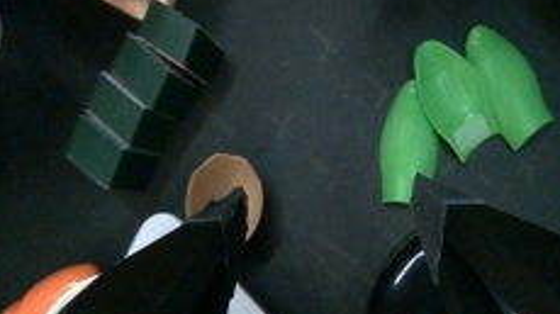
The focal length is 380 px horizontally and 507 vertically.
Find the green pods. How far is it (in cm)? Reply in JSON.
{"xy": [449, 101], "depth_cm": 21.3}
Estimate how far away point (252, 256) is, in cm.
24.0
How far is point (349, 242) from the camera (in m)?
0.23
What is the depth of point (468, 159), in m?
0.22
